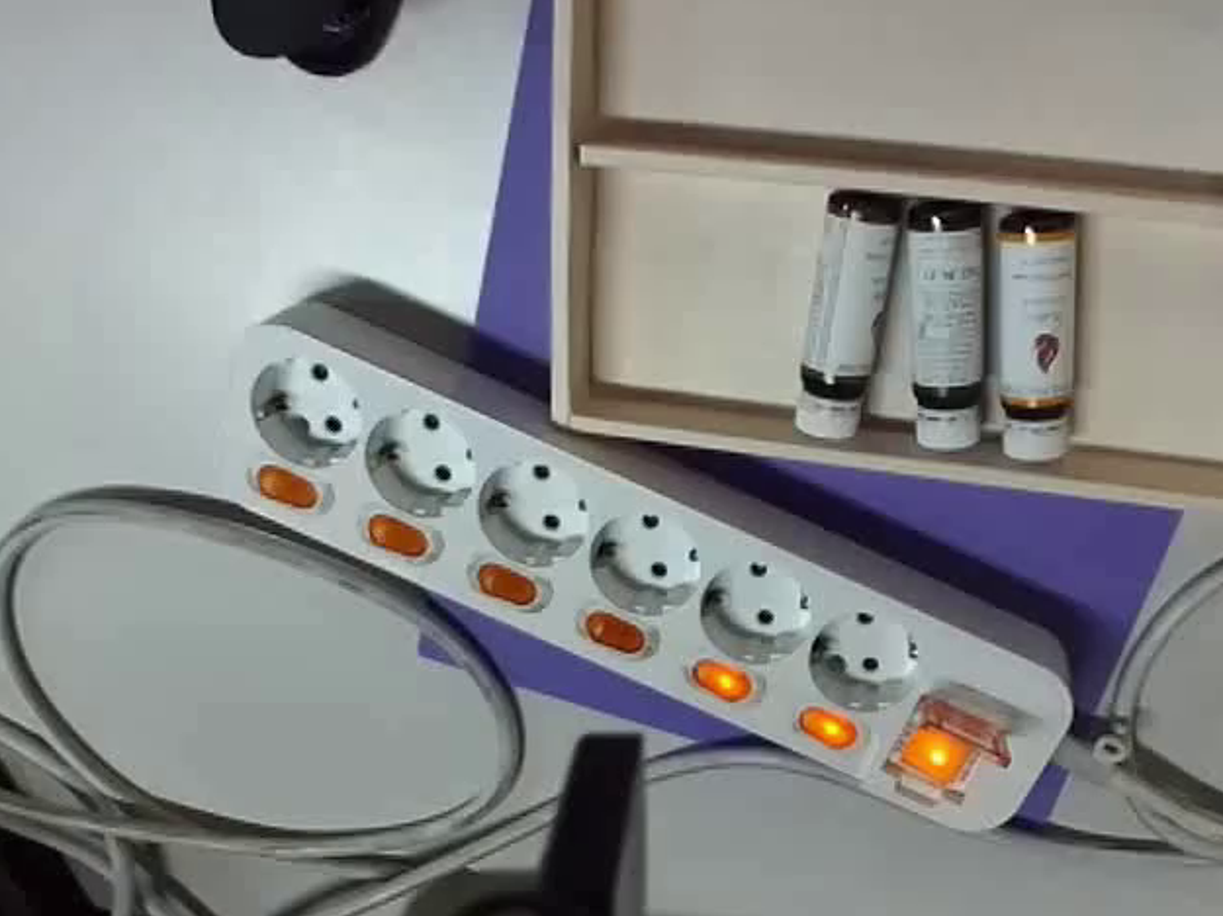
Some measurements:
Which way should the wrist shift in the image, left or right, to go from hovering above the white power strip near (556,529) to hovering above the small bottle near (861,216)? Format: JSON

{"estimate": "right"}

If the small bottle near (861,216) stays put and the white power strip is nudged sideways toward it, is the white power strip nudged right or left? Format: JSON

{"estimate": "right"}

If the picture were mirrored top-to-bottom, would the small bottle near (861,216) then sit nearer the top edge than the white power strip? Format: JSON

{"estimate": "no"}

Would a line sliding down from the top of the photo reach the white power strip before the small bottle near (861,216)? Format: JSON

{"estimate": "no"}

